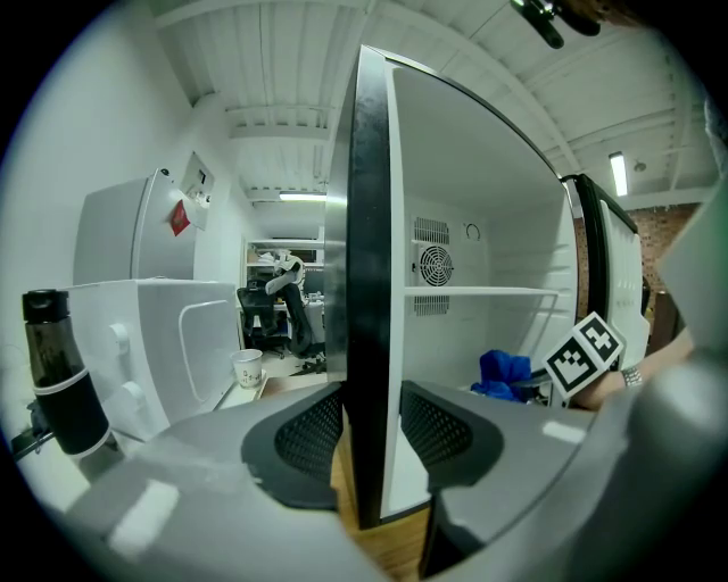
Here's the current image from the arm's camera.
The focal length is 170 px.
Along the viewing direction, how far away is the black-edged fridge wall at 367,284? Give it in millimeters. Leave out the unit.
84

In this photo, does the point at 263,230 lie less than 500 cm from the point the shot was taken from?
Yes

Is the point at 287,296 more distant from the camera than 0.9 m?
Yes

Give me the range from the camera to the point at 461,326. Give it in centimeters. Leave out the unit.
36.7

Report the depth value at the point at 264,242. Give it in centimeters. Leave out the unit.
280.4

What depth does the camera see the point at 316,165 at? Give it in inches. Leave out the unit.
88.2

